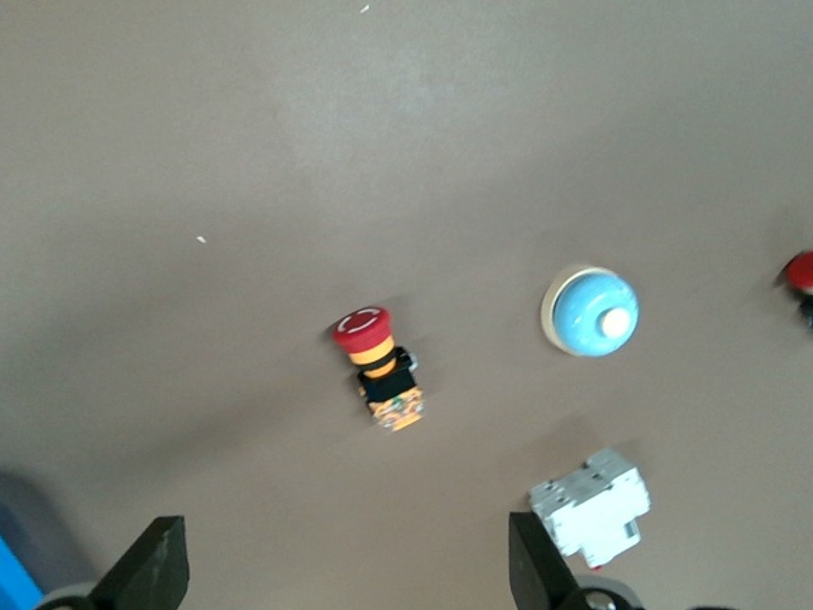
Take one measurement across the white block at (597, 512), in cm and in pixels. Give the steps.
Real size ≈ 7.1 cm
Edges: (574, 471), (620, 553)
Apparent size = √((620 - 574)² + (553 - 471)²) = 94 px
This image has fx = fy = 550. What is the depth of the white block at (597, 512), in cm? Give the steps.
Distance from the camera = focal length × real size / apparent size = 550 × 7.1 / 94 = 41.5 cm
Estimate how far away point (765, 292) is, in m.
0.436
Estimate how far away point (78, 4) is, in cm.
28.8
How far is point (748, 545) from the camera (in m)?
0.503
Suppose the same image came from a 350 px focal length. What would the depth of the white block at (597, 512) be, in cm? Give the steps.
Distance from the camera = focal length × real size / apparent size = 350 × 7.1 / 94 = 26.4 cm
